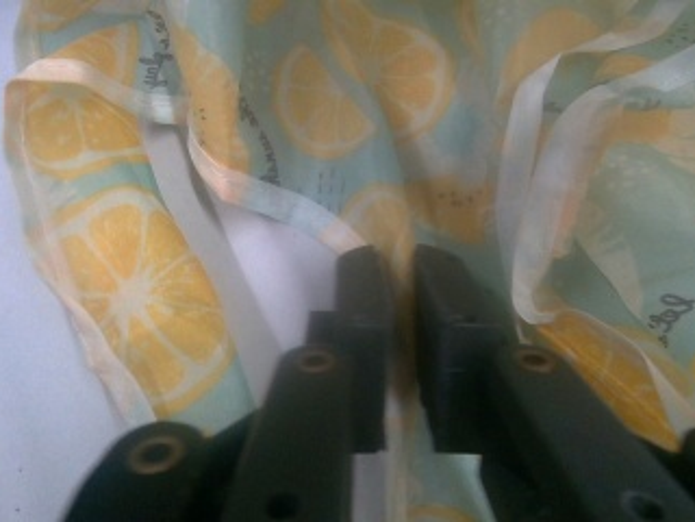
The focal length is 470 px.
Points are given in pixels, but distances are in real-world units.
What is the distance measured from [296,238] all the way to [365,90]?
0.048 m

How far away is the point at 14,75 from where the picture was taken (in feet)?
0.428

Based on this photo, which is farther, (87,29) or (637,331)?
(87,29)

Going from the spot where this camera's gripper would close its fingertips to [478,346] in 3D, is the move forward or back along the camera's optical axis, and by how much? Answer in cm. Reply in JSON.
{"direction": "back", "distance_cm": 3.9}

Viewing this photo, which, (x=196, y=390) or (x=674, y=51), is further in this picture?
(x=674, y=51)

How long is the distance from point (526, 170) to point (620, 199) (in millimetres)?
22

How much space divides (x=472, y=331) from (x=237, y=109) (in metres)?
0.079

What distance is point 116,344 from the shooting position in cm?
9.3

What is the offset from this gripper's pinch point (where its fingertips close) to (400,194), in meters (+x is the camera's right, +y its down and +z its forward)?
(0.002, -0.022, -0.004)

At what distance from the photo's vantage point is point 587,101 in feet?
0.356

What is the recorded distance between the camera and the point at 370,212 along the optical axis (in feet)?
0.341

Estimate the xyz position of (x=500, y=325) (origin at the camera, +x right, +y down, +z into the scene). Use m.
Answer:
(0.024, 0.010, 0.073)

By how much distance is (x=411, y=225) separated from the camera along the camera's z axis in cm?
10.4

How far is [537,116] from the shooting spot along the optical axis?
0.366 feet

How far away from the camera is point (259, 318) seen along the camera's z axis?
9.6 centimetres

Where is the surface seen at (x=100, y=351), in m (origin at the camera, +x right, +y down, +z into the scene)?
(-0.048, 0.018, 0.093)

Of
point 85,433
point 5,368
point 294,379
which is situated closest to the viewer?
point 294,379

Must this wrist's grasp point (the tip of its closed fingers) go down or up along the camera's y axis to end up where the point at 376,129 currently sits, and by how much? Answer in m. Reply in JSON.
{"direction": "up", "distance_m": 0.039}

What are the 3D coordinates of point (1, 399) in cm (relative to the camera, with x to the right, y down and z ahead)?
(-8.0, 3.2, 10.9)

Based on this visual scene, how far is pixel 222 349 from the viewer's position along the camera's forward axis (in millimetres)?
93

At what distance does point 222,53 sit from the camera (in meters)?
0.116

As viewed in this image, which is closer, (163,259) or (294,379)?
(294,379)

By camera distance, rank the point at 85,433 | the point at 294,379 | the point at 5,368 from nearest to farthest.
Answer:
the point at 294,379
the point at 85,433
the point at 5,368

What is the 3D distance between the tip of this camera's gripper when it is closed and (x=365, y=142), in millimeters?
36

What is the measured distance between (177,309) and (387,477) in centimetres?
5.1

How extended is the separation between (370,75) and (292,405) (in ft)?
0.320

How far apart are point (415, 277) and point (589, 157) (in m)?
0.051
